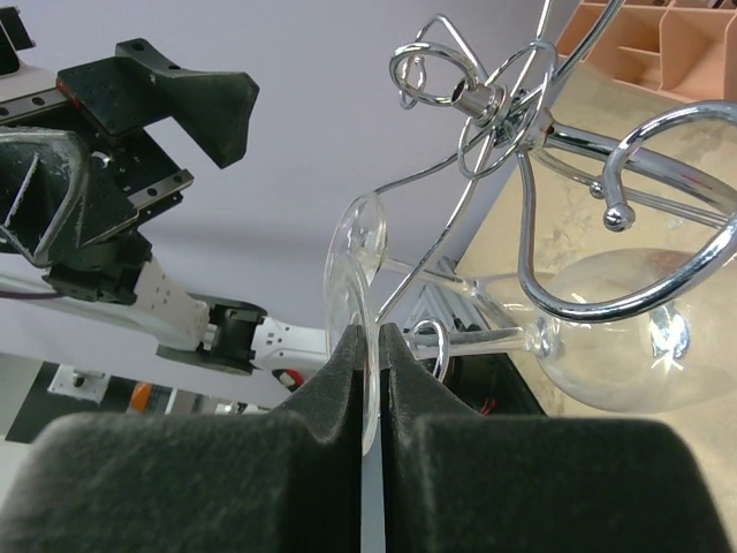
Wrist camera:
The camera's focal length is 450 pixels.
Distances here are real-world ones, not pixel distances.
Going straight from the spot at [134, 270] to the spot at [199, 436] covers 433 mm.
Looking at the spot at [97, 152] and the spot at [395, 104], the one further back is the spot at [395, 104].
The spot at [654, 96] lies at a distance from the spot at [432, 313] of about 483 mm.
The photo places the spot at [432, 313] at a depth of 838 mm.
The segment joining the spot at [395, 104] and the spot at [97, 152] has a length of 512 mm.
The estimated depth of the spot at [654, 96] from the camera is 480 mm.
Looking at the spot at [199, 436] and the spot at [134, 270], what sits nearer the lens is the spot at [199, 436].
